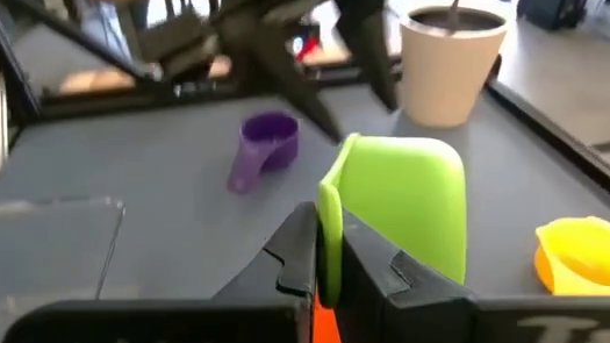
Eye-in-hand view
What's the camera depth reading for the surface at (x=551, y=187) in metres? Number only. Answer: 0.45
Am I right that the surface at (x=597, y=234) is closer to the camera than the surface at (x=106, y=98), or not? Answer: Yes
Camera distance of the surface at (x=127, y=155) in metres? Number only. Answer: 0.52
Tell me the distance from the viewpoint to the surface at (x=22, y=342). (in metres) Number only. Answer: 0.03
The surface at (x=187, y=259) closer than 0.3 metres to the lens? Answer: No
